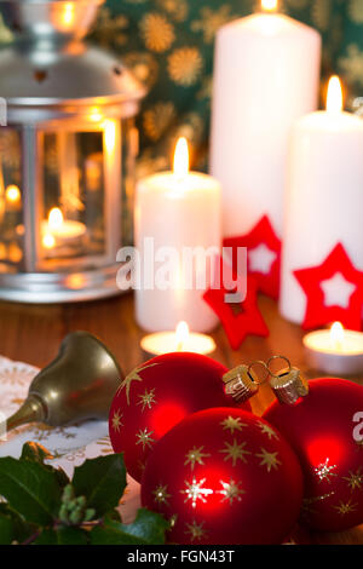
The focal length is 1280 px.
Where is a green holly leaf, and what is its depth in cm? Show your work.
Location: (132, 532)
Endpoints: (91, 536), (168, 526)
Apparent span = √((168 − 91)² + (536 − 526)²) = 78 px
True span ≈ 3.0 cm
Distance from the camera = focal length × true span ÷ apparent span = 1280 × 3.0 ÷ 78 = 49.2 cm
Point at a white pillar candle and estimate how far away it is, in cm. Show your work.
Location: (178, 231)
Endpoints: (168, 328), (183, 142)
Apparent span = √((183 − 168)² + (328 − 142)²) = 187 px
True span ≈ 10.5 cm
Distance from the camera = focal length × true span ÷ apparent span = 1280 × 10.5 ÷ 187 = 71.9 cm
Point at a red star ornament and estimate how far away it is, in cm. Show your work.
Location: (237, 311)
Endpoints: (222, 263), (248, 334)
Apparent span = √((248 − 222)² + (334 − 263)²) = 76 px
True span ≈ 4.3 cm
Distance from the camera = focal length × true span ÷ apparent span = 1280 × 4.3 ÷ 76 = 72.4 cm
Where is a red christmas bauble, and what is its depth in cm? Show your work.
Location: (224, 480)
Endpoints: (147, 466), (301, 494)
Apparent span = √((301 − 147)² + (494 − 466)²) = 157 px
True span ≈ 6.1 cm
Distance from the camera = focal length × true span ÷ apparent span = 1280 × 6.1 ÷ 157 = 49.7 cm
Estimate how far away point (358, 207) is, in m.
0.732
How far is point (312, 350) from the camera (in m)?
0.683
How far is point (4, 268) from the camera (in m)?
0.759
